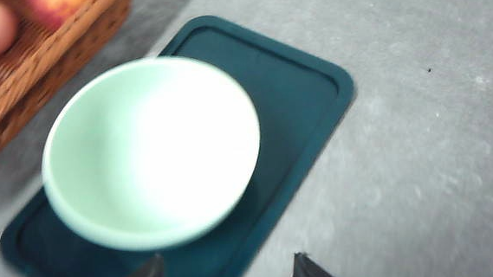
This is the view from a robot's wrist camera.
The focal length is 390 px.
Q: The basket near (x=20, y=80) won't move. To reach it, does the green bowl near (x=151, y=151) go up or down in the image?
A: up
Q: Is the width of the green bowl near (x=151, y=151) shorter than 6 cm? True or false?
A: false
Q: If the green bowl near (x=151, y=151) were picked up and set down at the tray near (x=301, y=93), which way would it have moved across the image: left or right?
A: right
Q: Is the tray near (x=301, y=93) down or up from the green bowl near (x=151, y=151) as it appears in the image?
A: up
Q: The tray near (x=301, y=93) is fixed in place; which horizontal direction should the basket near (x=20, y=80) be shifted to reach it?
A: right
